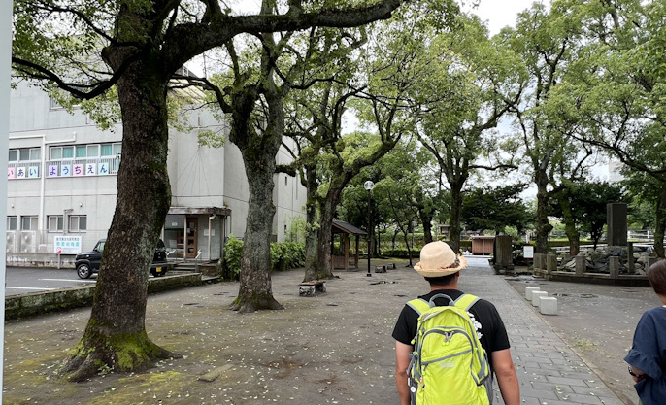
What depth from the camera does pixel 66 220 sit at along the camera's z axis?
22.8 metres

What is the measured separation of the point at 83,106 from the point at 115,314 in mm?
7607

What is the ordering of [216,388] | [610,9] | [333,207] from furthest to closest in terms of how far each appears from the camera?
[610,9]
[333,207]
[216,388]

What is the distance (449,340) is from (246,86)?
929 centimetres

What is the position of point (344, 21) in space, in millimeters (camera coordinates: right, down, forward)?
(155, -3006, 7530)

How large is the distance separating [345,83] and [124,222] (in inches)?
321

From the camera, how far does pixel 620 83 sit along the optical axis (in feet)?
61.4

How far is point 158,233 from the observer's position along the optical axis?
631cm

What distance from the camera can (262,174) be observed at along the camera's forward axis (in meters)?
11.1

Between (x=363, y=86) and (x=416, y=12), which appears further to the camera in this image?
(x=363, y=86)

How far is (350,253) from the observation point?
123 ft

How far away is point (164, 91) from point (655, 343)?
21.2 feet

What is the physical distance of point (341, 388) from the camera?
17.8 feet

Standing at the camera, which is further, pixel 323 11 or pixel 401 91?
pixel 401 91

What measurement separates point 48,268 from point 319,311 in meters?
18.7

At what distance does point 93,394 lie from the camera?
15.9ft

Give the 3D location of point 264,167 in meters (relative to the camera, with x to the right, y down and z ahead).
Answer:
(-1.79, -0.87, 11.09)

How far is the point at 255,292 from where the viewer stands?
1102 cm

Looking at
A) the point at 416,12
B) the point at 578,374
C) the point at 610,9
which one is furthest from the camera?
the point at 610,9

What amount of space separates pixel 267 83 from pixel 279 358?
23.4 feet

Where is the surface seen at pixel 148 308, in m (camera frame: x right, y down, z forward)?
(-5.04, 2.88, 11.26)

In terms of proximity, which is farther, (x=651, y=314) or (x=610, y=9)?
(x=610, y=9)

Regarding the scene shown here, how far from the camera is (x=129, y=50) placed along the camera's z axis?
6.25 m
